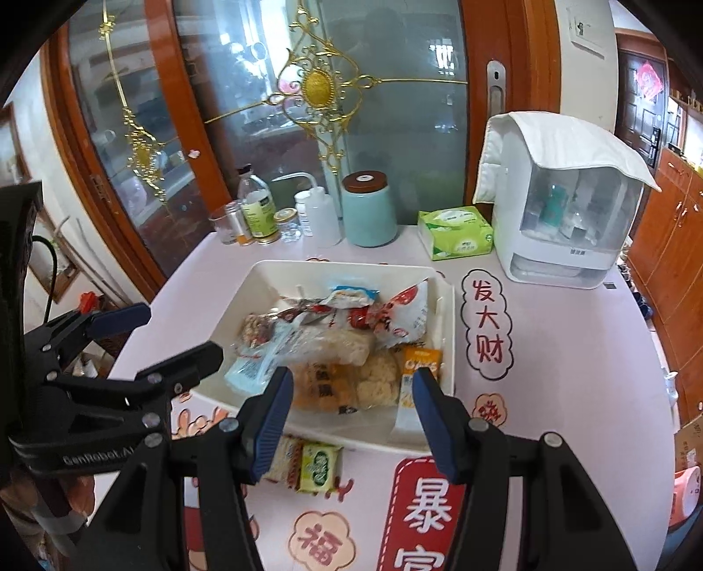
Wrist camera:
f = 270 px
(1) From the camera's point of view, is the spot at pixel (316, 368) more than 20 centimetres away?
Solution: Yes
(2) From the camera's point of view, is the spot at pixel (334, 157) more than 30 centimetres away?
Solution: Yes
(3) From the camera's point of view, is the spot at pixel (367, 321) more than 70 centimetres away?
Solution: No
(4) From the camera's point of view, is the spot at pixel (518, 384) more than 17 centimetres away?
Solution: Yes
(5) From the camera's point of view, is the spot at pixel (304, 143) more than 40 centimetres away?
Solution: Yes
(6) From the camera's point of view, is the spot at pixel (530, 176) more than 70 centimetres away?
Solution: No
